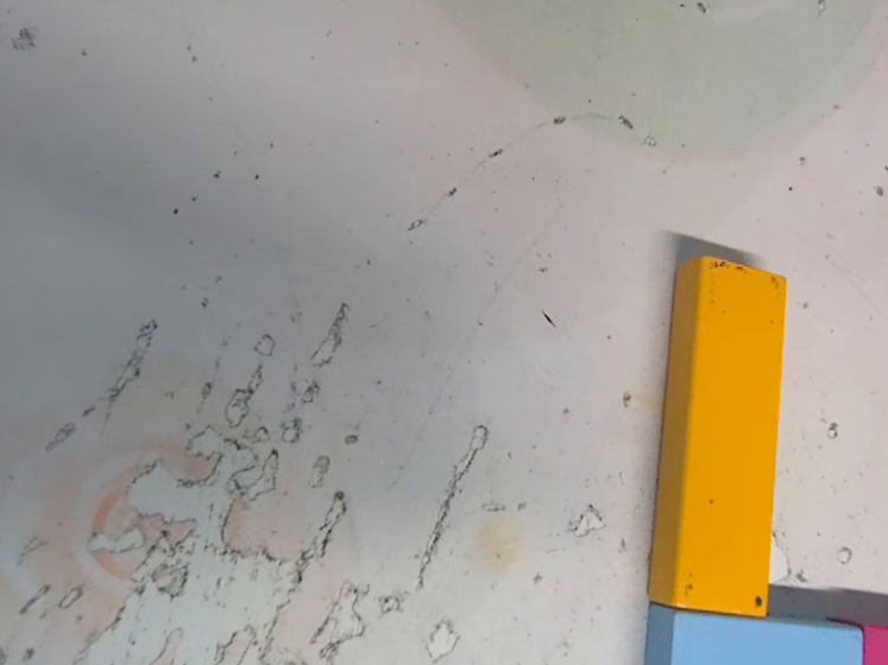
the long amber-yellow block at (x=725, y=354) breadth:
0.032 meters
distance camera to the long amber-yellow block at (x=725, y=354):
0.219 meters
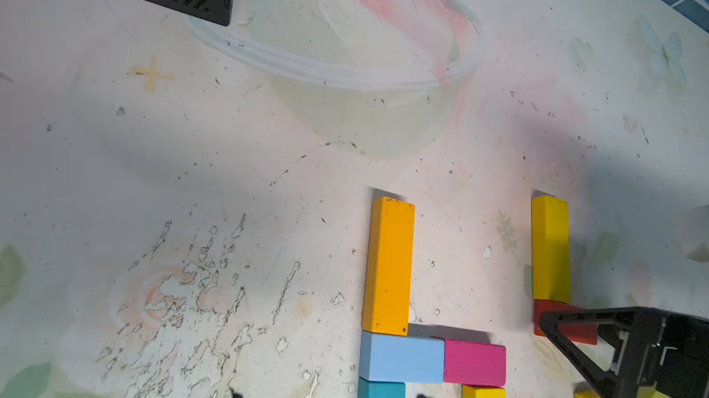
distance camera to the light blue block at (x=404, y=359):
0.213 meters
